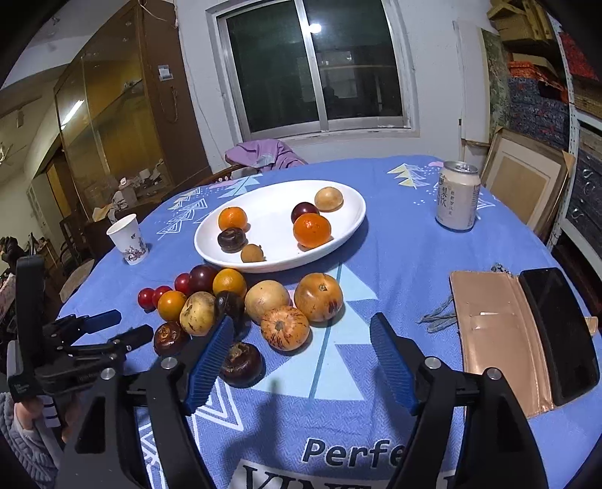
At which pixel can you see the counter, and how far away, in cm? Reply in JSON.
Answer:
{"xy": [395, 271], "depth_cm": 24.4}

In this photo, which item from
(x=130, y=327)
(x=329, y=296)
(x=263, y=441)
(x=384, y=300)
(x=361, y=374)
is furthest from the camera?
(x=130, y=327)

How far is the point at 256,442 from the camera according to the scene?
125 mm

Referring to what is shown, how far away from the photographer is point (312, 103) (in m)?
1.242

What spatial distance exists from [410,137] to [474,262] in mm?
1255

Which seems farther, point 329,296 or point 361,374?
point 329,296

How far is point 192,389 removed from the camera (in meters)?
0.063

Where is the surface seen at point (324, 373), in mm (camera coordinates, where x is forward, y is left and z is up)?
(167, -18, -93)

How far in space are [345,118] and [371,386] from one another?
1495mm

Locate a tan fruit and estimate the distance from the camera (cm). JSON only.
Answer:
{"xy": [328, 198], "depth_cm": 35.4}

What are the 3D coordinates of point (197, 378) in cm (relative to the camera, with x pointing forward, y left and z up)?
(6.9, 3.8, -4.4)

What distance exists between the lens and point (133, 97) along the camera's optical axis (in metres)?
0.824

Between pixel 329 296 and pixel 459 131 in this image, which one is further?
pixel 459 131

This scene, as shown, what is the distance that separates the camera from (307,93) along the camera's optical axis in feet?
3.948

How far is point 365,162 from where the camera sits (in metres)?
0.558

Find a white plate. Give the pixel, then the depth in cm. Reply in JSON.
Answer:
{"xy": [341, 241], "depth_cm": 25.4}

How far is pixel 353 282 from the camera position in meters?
0.244

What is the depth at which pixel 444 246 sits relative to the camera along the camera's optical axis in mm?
260

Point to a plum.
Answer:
(304, 210)

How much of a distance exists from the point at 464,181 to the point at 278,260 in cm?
25.6

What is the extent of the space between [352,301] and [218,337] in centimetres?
15.7
